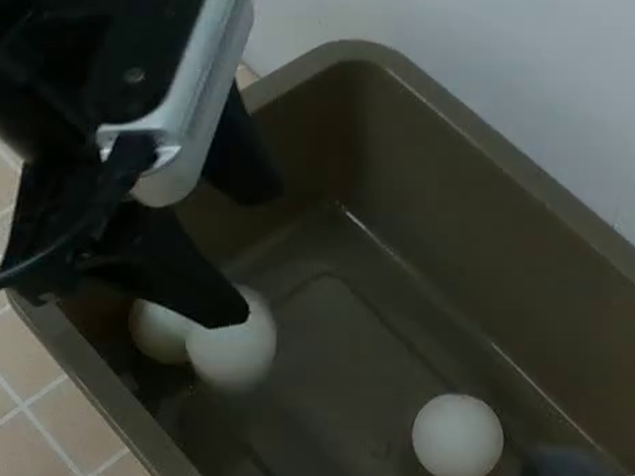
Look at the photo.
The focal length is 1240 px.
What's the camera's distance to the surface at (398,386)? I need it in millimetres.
606 mm
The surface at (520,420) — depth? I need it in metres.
0.607 m
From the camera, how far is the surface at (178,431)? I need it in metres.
0.576 m
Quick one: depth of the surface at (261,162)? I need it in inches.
18.8 in
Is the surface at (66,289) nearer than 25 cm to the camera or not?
no
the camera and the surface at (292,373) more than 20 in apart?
yes
